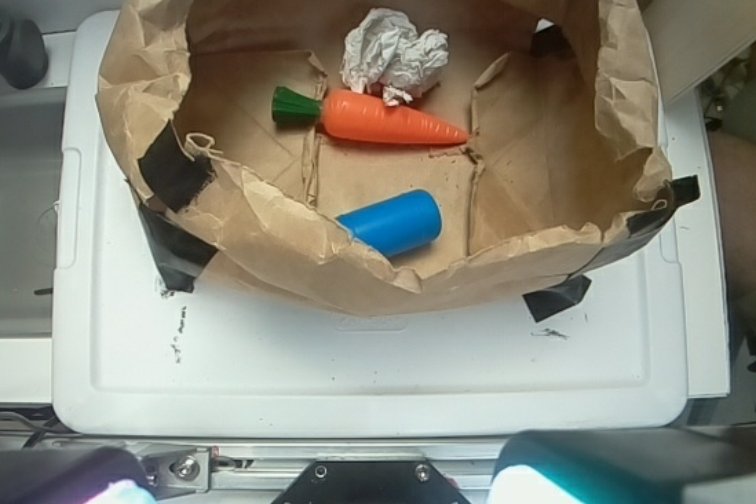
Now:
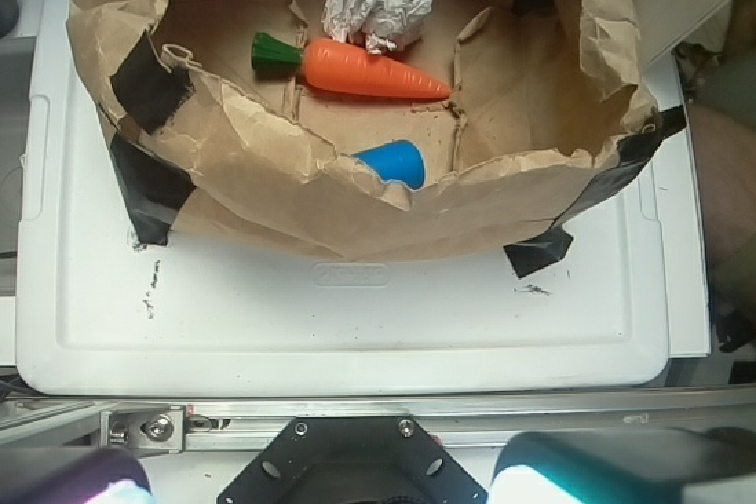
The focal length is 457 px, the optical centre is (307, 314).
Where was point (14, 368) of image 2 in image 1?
[51, 407]
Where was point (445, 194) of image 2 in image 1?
[455, 276]
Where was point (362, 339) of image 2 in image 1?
[381, 383]
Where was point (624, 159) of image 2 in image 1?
[635, 231]
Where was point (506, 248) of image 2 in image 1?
[523, 296]
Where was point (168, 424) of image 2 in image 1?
[195, 465]
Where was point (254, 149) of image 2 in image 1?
[273, 231]
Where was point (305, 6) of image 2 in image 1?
[323, 55]
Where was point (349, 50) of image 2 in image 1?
[366, 101]
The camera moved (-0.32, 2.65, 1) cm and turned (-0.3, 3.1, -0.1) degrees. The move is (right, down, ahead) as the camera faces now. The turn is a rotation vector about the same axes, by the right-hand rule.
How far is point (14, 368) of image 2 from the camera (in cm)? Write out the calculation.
Same point in image 1: (51, 407)
Lens distortion: too large to triangulate
Depth by eye: about 27.7 cm
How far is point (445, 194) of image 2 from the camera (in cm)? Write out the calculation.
Same point in image 1: (455, 276)
Lens distortion: small
Without the rotation = (455, 276) rotated by (0.3, -3.1, 0.1) degrees = (428, 274)
Shift in y = 274 - 194 = 80 px
Pixels from centre = 274 - 314 = -40 px
Depth = (focal length * move down - pixels from centre * move ahead) / shift = (457 * 2.65 - (-40) * 1) / 80 = (1211.05 - (-40)) / 80 = 1251.05 / 80 = 15.6 cm
